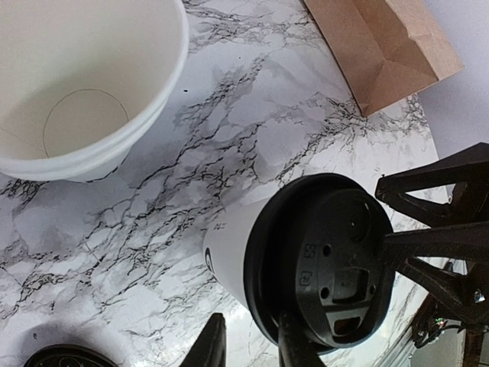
Question: Compute the lateral displacement of the white cup @ x=90, y=68 from the center of the fingertips.
a: left by 9.7 cm
b: right by 9.7 cm
Answer: a: left by 9.7 cm

Question: What's the distance between the gripper's fingertips and the brown paper bag @ x=393, y=51?
a: 59.8 cm
b: 114.6 cm
c: 31.2 cm
Answer: c: 31.2 cm

Question: What vertical correction in the tool frame aligns the tool tip with the white cup @ x=90, y=68?
a: up by 10.1 cm
b: down by 10.1 cm
Answer: a: up by 10.1 cm

Question: If the end effector should aim straight at the black lid @ x=313, y=267, what in-plane move is needed?
a: right by 2.3 cm; up by 2.1 cm
b: right by 2.3 cm; down by 2.1 cm
c: left by 2.3 cm; down by 2.1 cm
d: left by 2.3 cm; up by 2.1 cm
Answer: a: right by 2.3 cm; up by 2.1 cm

Question: After going 10 cm forward, am I still short of the white cup @ x=90, y=68?
a: No
b: Yes
Answer: a: No

